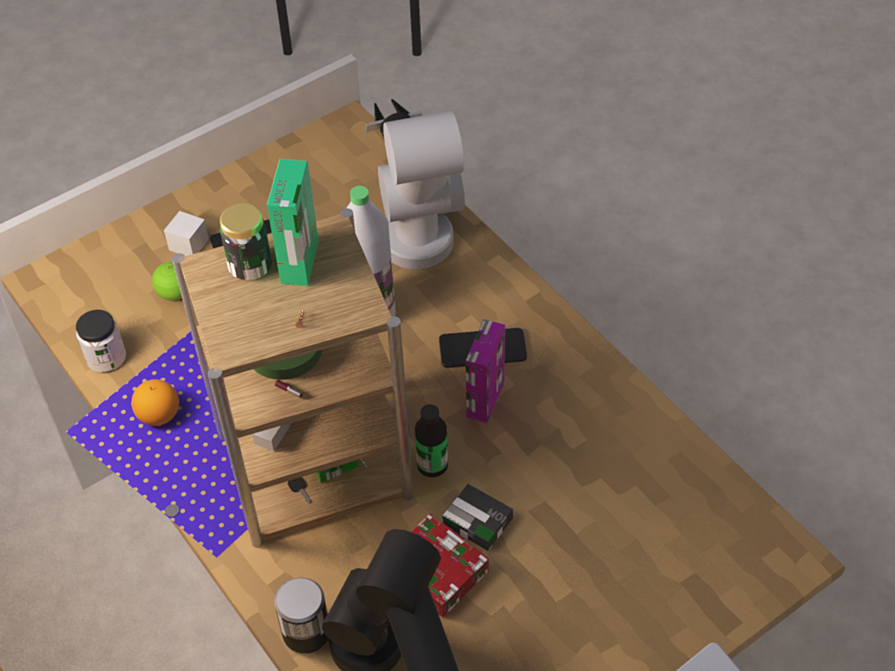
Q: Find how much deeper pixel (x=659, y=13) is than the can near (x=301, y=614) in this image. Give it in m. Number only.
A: 2.15
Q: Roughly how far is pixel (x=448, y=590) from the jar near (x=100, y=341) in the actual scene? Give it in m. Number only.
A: 0.75
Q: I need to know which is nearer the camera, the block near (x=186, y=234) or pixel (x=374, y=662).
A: pixel (x=374, y=662)
